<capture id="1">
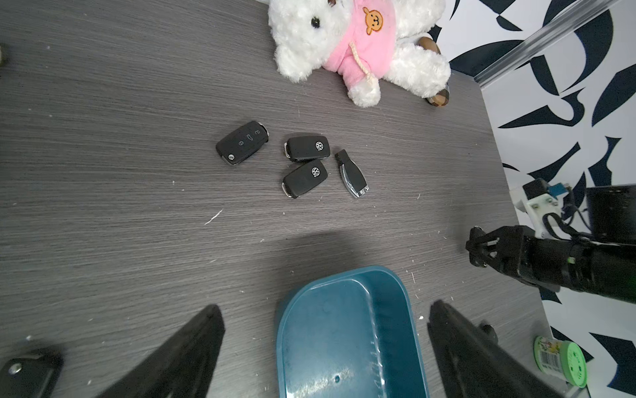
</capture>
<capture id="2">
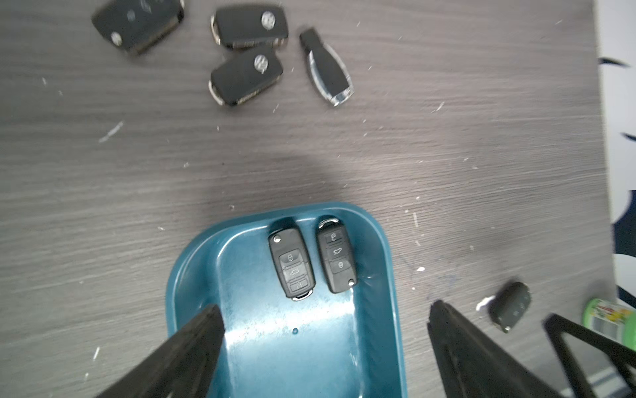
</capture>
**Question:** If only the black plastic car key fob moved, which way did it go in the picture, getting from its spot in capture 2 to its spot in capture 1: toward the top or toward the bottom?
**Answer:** toward the bottom

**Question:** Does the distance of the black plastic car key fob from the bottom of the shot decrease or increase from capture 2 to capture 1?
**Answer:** decrease

